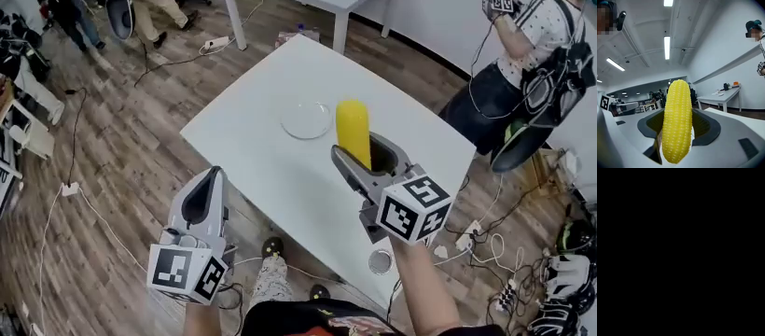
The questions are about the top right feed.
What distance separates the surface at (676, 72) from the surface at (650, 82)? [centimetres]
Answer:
I get 198.8 cm.
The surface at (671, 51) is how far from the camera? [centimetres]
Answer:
Around 239.8 cm.
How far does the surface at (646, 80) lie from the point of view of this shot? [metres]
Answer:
Somewhere near 3.017 m.
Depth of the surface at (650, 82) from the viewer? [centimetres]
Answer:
314.3 cm or so.
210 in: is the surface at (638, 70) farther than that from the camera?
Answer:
Nope.
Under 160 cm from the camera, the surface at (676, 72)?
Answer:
Nope.
